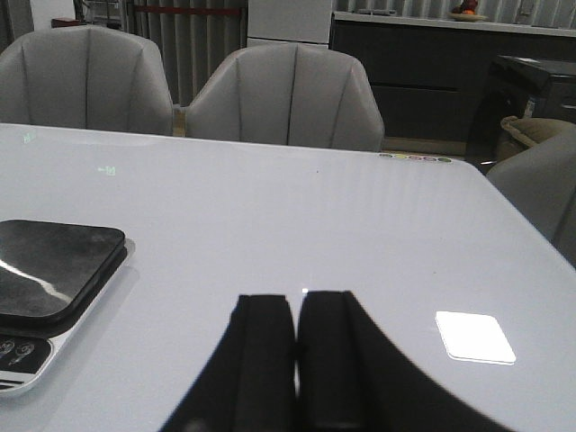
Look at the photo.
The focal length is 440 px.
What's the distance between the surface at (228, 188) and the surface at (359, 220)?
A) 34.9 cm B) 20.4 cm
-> B
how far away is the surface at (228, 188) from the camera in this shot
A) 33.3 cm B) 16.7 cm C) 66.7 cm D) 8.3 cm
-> C
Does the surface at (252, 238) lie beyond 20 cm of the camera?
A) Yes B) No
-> A
